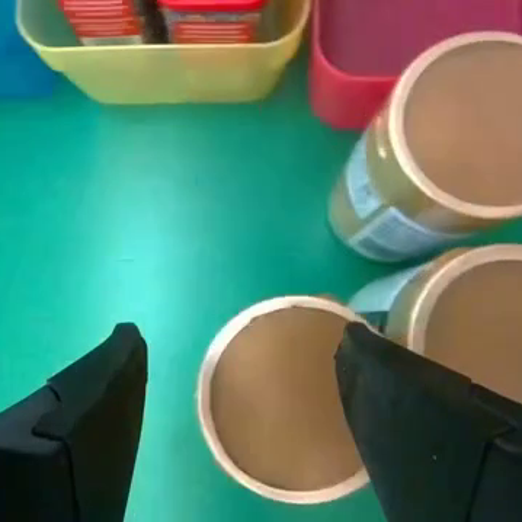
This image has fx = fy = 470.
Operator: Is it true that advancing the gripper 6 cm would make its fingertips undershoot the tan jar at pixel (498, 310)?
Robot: No
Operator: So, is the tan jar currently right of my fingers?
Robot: Yes
